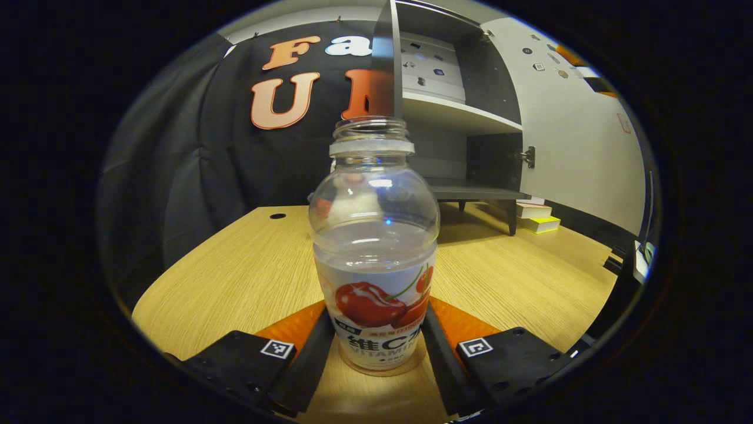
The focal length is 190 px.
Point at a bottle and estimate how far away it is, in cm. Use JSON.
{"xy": [372, 208], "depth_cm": 8.1}
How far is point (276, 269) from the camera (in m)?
0.281
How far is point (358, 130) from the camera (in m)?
0.085
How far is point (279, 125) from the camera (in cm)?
61.3
